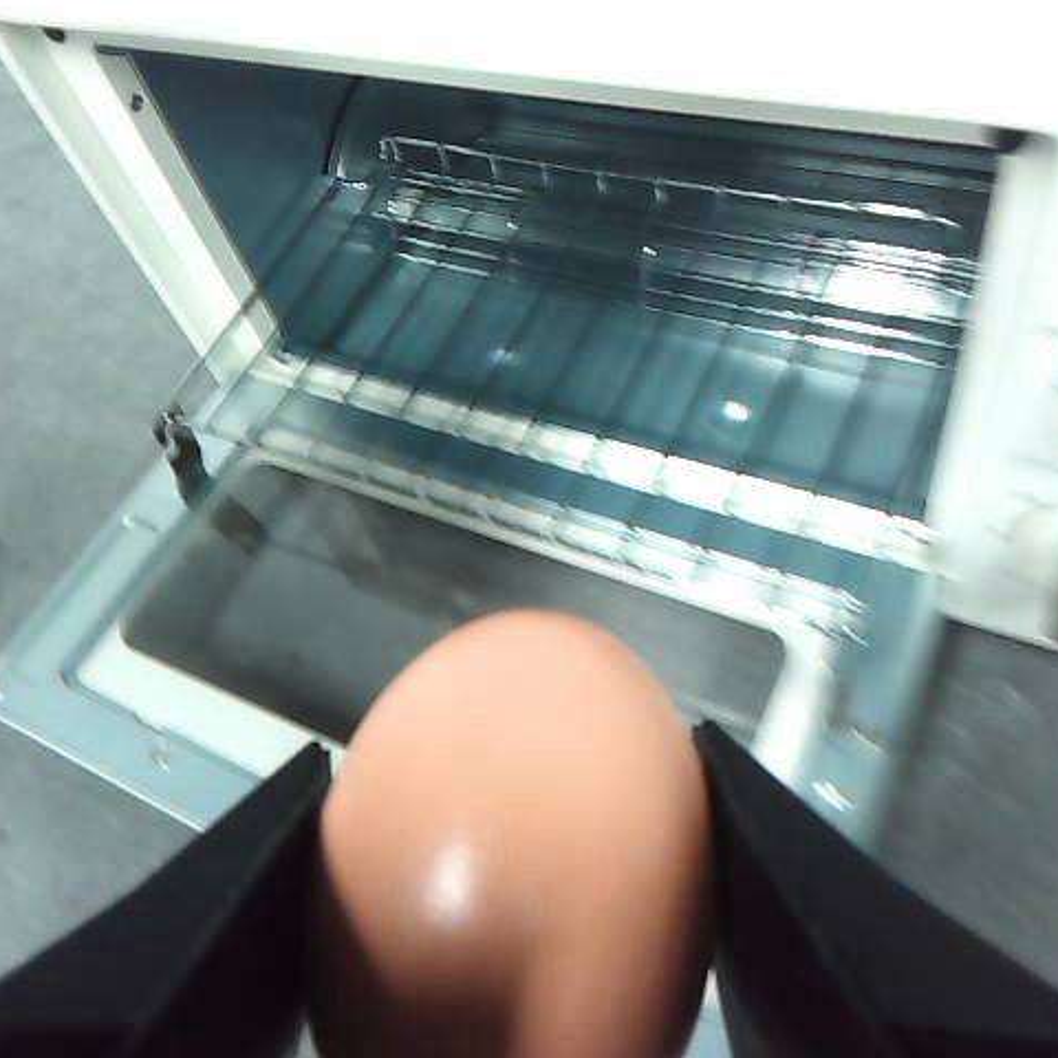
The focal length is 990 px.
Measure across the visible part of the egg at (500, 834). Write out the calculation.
Real size ≈ 3.7 cm
Edges: (320, 834), (708, 834)
Apparent size = 708 − 320 = 388 px
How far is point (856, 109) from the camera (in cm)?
19.2
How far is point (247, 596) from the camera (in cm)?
40.6
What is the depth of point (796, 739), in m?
0.327
